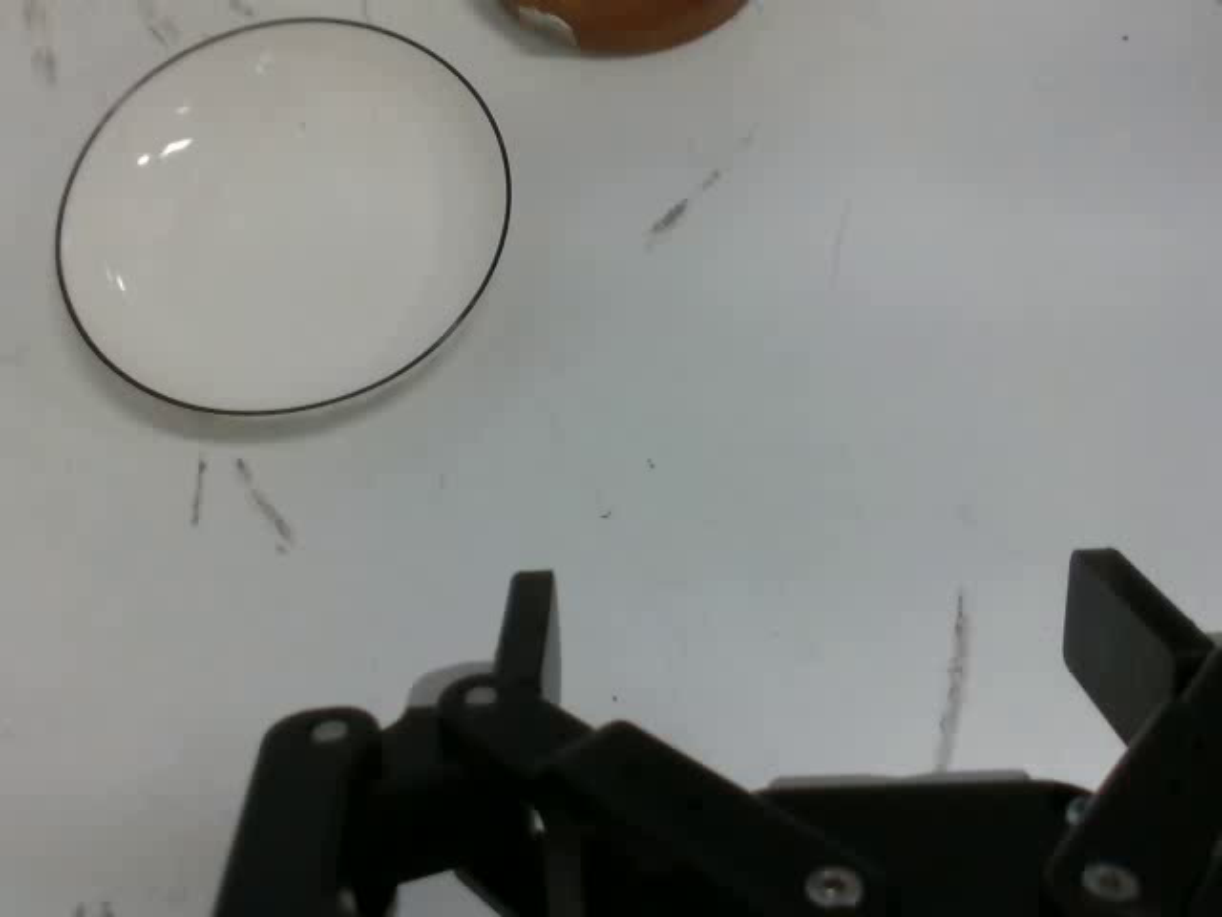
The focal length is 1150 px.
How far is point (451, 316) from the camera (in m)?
0.459
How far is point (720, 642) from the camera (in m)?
0.413
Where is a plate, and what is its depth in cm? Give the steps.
Location: (283, 214)
Edge pixels: (58, 262), (507, 172)
Span in pixels = √((507 - 58)² + (262 - 172)²) = 458 px
Physical span ≈ 18.1 cm
Depth = focal length × physical span / span in pixels = 1150 × 18.1 / 458 = 45.4 cm
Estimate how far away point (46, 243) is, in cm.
48.0
